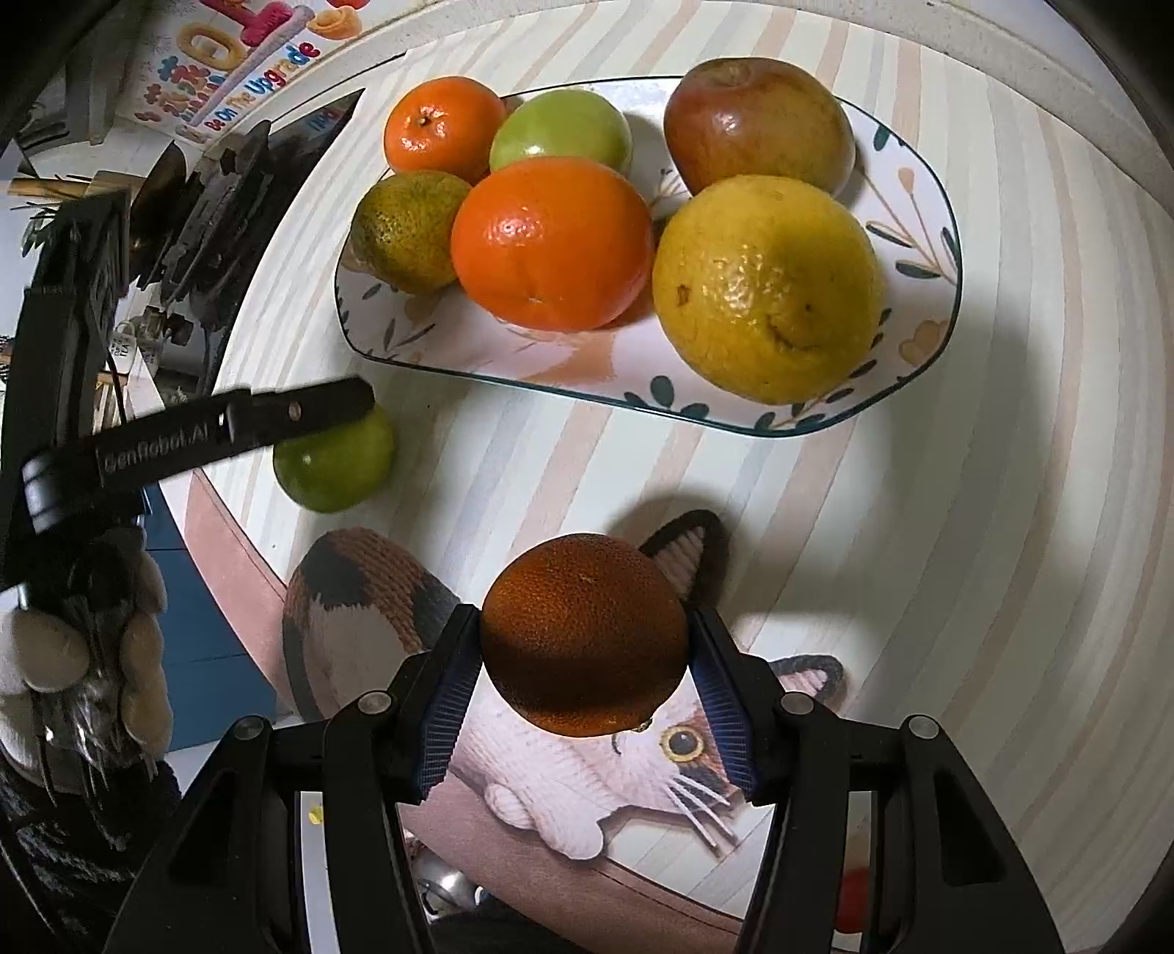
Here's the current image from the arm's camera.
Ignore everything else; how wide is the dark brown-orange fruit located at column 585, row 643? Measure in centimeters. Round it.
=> 5
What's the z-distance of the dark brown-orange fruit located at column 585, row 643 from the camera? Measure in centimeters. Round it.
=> 9
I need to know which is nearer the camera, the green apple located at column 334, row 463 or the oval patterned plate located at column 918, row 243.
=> oval patterned plate
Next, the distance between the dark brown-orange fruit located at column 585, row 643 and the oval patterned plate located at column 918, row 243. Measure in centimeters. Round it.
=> 16
